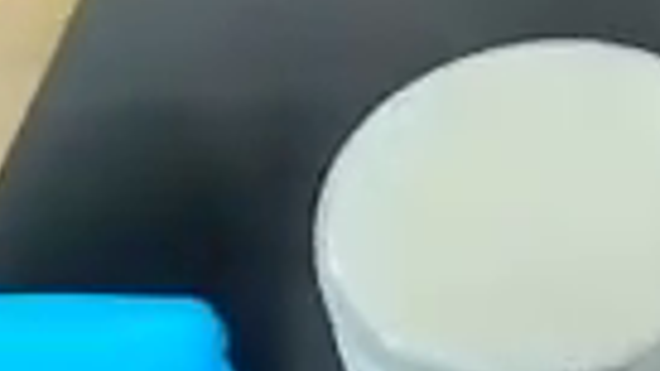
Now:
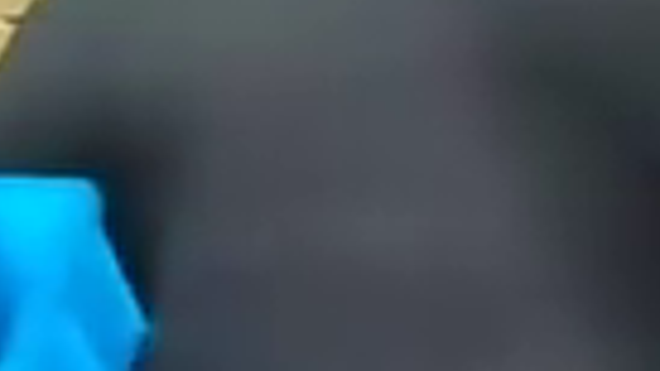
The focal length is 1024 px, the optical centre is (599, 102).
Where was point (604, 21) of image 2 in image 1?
out of view
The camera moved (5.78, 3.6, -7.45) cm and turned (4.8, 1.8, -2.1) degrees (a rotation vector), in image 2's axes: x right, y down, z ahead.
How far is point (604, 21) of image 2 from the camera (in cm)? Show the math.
In image 1: out of view, so can't triangulate
Depth by eye ≈ 49.0 cm
